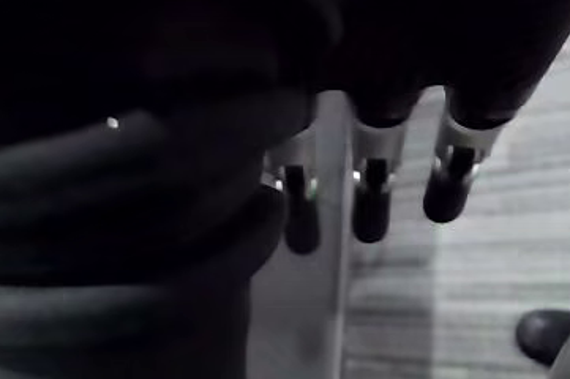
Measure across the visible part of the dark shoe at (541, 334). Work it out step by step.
True size ≈ 6.7 cm
Edge pixels: (526, 355), (560, 309)
Size in the image = √((560 − 526)² + (355 − 309)²) = 57 px
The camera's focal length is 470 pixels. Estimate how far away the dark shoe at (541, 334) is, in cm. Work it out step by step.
Depth = focal length × true size ÷ size in the image = 470 × 6.7 ÷ 57 = 55.2 cm
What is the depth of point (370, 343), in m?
0.670
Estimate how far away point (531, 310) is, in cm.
57.8
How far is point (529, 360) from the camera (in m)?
0.573
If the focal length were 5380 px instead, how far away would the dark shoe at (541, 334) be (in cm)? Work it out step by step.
Depth = focal length × true size ÷ size in the image = 5380 × 6.7 ÷ 57 = 632.4 cm
